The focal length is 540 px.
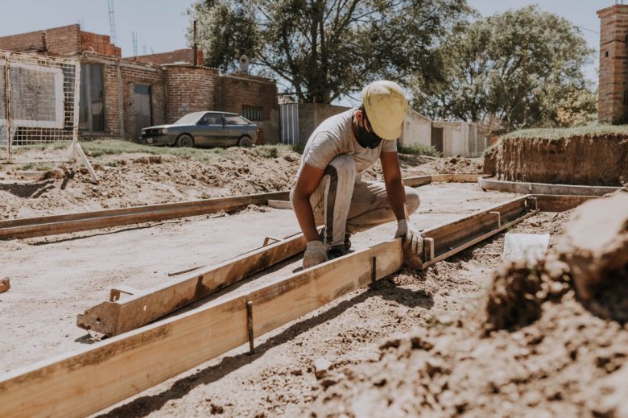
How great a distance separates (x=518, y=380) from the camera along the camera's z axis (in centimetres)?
153

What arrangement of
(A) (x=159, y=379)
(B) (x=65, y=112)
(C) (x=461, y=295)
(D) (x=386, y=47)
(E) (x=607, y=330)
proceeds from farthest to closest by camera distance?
(D) (x=386, y=47)
(B) (x=65, y=112)
(C) (x=461, y=295)
(A) (x=159, y=379)
(E) (x=607, y=330)

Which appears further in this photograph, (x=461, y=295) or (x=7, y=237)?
(x=7, y=237)

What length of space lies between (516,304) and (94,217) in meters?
6.53

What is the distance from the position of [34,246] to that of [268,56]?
61.5ft

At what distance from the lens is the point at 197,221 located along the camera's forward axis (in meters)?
8.05

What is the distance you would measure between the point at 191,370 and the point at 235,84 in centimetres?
2024

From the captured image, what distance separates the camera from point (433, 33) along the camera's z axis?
75.6 feet

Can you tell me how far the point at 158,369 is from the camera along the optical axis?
7.70 feet

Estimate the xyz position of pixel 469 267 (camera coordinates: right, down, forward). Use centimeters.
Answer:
(140, 53, 482)

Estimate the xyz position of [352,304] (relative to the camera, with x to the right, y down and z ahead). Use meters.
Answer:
(0.26, 0.64, 3.60)

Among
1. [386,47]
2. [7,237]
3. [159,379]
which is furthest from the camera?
[386,47]

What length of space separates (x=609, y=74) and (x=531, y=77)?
27.2 metres

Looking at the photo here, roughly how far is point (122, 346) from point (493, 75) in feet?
128

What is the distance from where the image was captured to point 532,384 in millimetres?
1498

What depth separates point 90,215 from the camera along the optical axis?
23.7 ft

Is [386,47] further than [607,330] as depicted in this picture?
Yes

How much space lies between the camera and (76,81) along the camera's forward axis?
941 cm

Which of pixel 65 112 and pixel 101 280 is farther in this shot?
pixel 65 112

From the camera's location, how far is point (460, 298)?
3861 mm

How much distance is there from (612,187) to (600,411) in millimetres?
8507

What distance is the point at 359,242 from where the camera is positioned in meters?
5.71

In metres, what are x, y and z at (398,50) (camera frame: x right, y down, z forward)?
(3.58, -6.69, 22.61)
